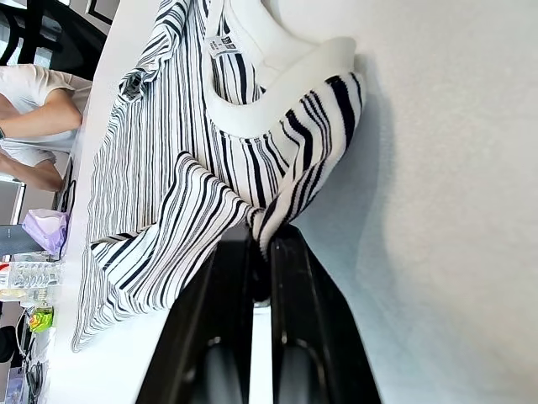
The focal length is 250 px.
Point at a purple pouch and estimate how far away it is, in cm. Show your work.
Pixel: (45, 225)
Endpoints: (40, 245), (48, 209)
Size in pixels = √((48 − 40)² + (245 − 209)²) = 37 px
Actual size ≈ 9.5 cm
Depth = focal length × actual size / size in pixels = 250 × 9.5 / 37 = 64.2 cm
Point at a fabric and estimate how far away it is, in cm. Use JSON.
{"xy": [176, 178], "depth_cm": 16.7}
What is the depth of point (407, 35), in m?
0.09
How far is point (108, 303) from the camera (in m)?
0.23
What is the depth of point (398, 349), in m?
0.08
